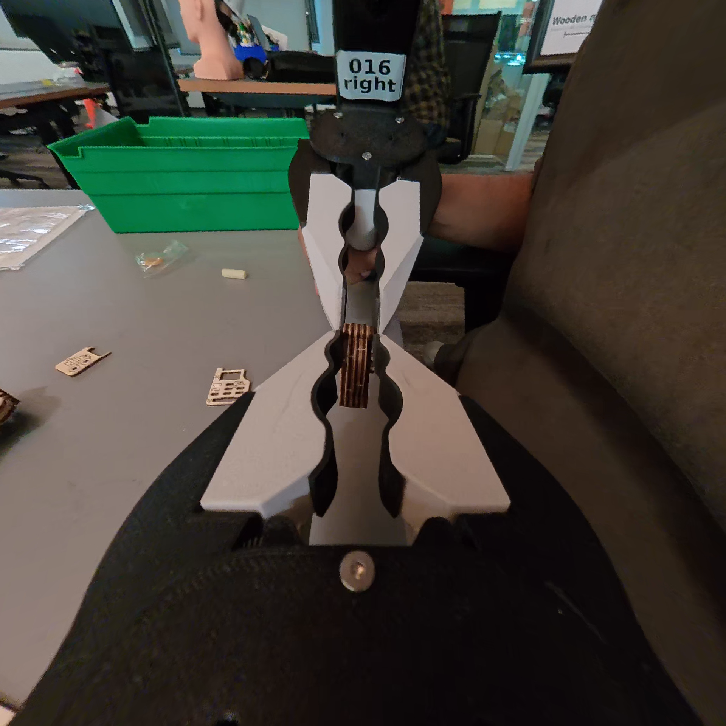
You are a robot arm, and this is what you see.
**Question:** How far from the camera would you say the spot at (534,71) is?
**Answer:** Its depth is about 0.565m.

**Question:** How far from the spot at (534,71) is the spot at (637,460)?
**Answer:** 0.749m

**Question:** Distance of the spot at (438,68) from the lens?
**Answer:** Its depth is about 1.575m.

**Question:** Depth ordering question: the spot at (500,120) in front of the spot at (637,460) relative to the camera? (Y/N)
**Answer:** N

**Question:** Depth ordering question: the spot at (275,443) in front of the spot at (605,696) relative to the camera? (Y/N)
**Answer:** N

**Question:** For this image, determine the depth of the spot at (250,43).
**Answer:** I'd estimate 1.786m.

